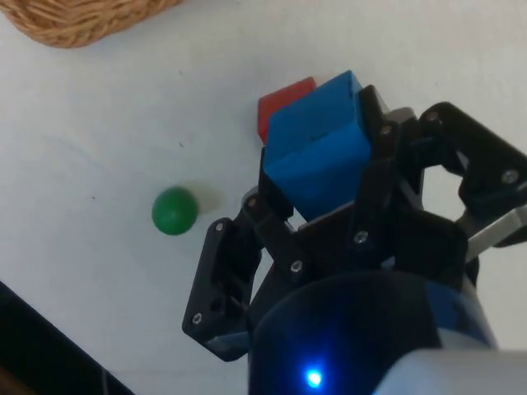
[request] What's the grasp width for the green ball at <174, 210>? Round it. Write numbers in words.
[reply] two inches
